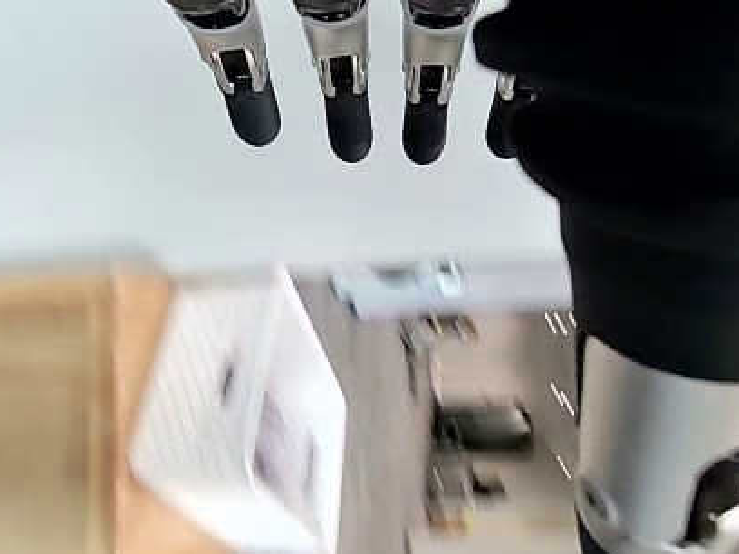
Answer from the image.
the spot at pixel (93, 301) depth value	49.5 centimeters
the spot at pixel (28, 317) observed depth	50.8 centimeters
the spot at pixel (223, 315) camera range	55.5 centimeters
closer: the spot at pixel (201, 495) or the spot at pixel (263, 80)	The spot at pixel (263, 80)
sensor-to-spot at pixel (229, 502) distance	52.4 centimeters
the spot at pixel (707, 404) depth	6.7 centimeters
